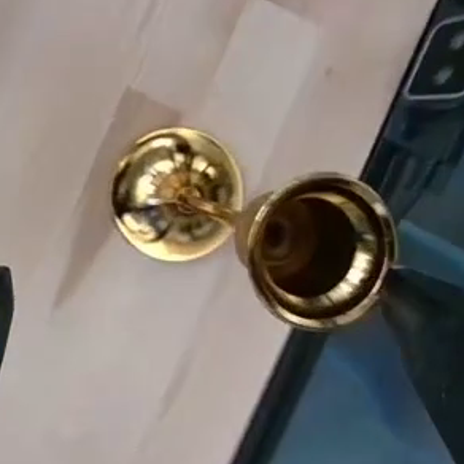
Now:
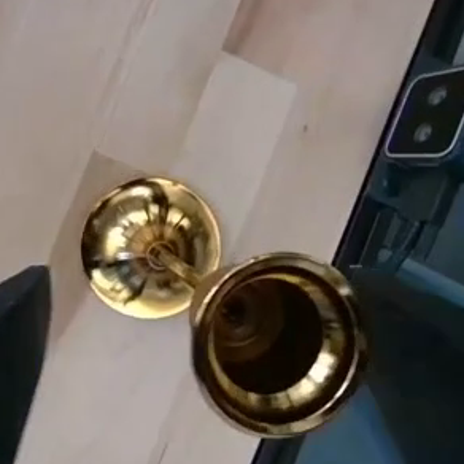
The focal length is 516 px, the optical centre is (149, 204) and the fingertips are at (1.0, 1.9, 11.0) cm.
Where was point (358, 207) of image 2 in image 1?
[376, 148]
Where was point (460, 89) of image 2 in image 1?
out of view
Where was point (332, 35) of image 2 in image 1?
out of view
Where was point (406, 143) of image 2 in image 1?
[426, 85]
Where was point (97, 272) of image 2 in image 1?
[127, 216]
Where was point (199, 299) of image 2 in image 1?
[248, 219]
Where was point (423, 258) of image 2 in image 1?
[435, 200]
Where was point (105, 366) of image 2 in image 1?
[127, 306]
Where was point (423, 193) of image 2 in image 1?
[439, 135]
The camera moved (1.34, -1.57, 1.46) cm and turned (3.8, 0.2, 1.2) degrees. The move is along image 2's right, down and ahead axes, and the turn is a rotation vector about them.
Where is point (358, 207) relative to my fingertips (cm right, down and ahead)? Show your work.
Match in image 1: (376, 148)
Lens distortion: small
Corrected for the turn = (376, 148) rotated by (-3.8, -0.2, -1.2) degrees = (372, 178)
Disparity in y = 178 − 207 = -29 px
Pixels from centre = 178 − 204 = -26 px
Depth = (focal length × move down − pixels from centre × move ahead) / disparity = (516 × (-1.57) − (-26) × 1.46) / (-29) = (-810.12 − (-37.96)) / (-29) = -772.16 / (-29) = 26.6 cm
Right of the camera = (x − centre x) × depth / focal length = (358 − 149) × 26.6 / 516 = 10.8 cm
Down from the camera = (y − centre y) × depth / focal length = (207 − 204) × 26.6 / 516 = 0.2 cm
Offset = (right, down, depth) − fingertips = (10.8, 0.2, 26.6) − (1.0, 1.9, 11.0) = (9.8, -1.7, 15.6) cm
Would the fingertips close on that exact spot? no
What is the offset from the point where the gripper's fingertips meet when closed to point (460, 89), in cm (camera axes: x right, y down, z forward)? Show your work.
Match in image 1: out of view, so can't triangulate
Estimated depth ≈ 22.2 cm
Right of the camera = (x − centre x) × depth / focal length = (460 − 149) × 22.2 / 516 = 13.4 cm
Down from the camera = (y − centre y) × depth / focal length = (89 − 204) × 22.2 / 516 = -4.9 cm
Offset = (right, down, depth) − fingertips = (13.4, -4.9, 22.2) − (1.0, 1.9, 11.0) = (12.4, -6.8, 11.2) cm
Would the fingertips close on that exact spot? no
